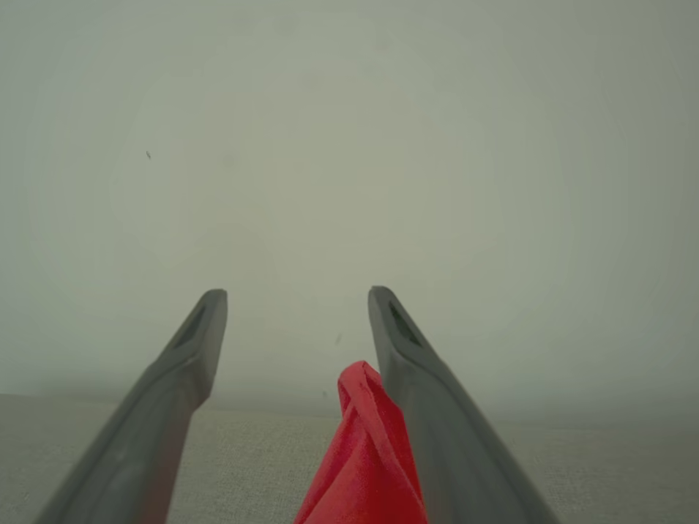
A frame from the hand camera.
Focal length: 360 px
In this photo, of the surface at (42, 154) and the surface at (161, 455), the more distant one is the surface at (42, 154).
The distance between the lens and the surface at (618, 492) is 24.2 cm.
The surface at (286, 362) sits 47.6 cm from the camera.
Measured from the camera, the surface at (453, 405) is 7.1 cm away.
The image puts the surface at (591, 302) at a depth of 40.0 cm.
